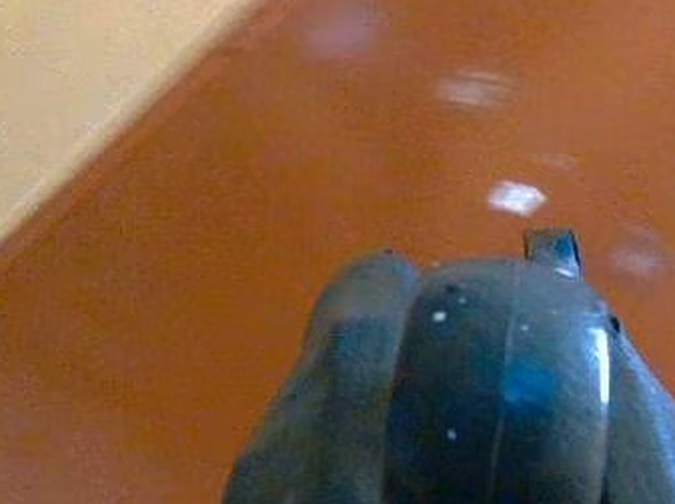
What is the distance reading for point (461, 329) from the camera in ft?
0.20

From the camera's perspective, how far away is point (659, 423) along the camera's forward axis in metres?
0.06

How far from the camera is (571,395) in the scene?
0.06 m

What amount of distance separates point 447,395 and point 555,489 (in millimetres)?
10

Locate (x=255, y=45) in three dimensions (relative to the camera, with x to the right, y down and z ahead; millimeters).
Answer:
(-90, -231, 910)

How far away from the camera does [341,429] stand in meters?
0.07

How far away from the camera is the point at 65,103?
0.96 meters

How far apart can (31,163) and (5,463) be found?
0.34 meters

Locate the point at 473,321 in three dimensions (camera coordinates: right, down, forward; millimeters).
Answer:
(11, 5, 62)

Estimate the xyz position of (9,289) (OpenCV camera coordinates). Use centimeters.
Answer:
(-37.5, 4.2, 95.9)

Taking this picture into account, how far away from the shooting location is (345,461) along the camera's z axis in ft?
0.21

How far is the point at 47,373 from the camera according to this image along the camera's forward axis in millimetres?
914

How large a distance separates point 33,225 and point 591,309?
0.97 m

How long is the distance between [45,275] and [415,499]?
3.107 feet

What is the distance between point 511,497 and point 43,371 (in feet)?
3.04

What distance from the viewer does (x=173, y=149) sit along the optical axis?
92.4cm

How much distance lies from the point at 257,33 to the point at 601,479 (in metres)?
0.90

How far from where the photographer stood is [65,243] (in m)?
0.95
